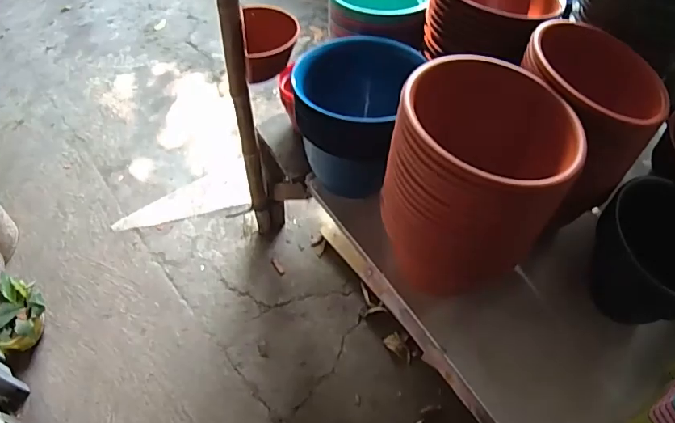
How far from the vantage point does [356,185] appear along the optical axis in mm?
1119

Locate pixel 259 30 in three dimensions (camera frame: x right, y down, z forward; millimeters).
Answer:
(-180, -416, 1076)

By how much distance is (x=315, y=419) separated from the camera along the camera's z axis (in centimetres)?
133.3

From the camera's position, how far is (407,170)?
30.51 inches

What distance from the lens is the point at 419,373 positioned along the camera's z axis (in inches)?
56.54

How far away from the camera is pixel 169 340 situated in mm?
1485

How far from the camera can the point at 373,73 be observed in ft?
3.588

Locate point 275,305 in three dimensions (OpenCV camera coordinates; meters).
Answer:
(-0.199, 0.294, 1.552)

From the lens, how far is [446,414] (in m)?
1.339

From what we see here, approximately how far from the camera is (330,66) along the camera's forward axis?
107.5 cm

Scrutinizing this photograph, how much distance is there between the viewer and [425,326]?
1038 millimetres
